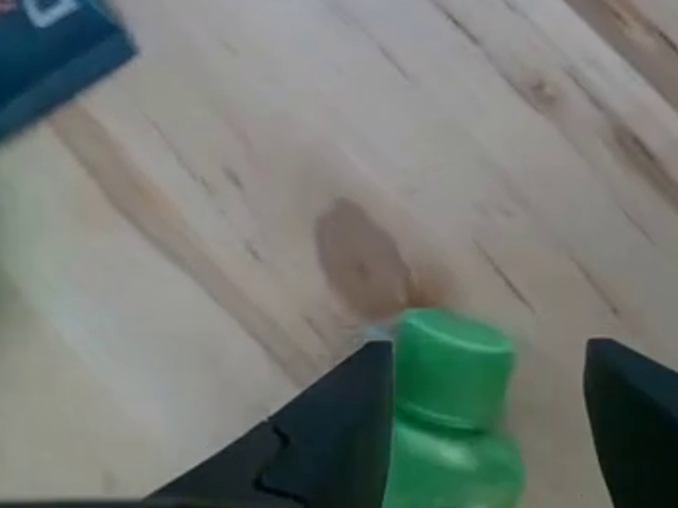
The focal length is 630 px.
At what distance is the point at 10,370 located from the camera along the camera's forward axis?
16.5cm

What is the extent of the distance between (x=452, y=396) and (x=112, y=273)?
87mm

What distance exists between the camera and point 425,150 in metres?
0.126

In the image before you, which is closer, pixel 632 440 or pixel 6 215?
pixel 632 440

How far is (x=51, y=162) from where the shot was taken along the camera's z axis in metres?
0.156

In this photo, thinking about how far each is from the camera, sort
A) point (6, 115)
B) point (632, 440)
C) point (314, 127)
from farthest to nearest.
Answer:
1. point (6, 115)
2. point (314, 127)
3. point (632, 440)

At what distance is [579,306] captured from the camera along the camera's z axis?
0.118 meters

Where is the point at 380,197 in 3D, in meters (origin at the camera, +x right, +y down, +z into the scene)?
(0.009, -0.012, 0.130)

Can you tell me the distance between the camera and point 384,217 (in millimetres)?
130

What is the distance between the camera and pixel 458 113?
0.405ft

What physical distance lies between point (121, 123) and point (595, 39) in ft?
0.338

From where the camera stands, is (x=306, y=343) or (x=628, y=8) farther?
(x=306, y=343)

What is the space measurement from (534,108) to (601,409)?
0.192ft

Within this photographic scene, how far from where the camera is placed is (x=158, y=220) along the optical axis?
148 millimetres

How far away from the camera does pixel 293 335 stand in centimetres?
13.9

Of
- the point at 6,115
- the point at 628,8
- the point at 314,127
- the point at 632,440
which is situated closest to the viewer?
the point at 632,440

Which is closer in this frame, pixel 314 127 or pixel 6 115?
pixel 314 127

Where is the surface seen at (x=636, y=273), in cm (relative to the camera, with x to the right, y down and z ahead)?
(5.7, 0.4, 11.4)

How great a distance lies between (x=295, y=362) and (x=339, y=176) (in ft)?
0.136

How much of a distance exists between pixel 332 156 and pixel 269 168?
0.014 m

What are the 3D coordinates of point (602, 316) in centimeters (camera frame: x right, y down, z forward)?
(5.1, 1.2, 11.7)

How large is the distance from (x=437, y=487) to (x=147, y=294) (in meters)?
0.080

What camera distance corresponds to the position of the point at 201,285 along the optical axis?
0.478 ft
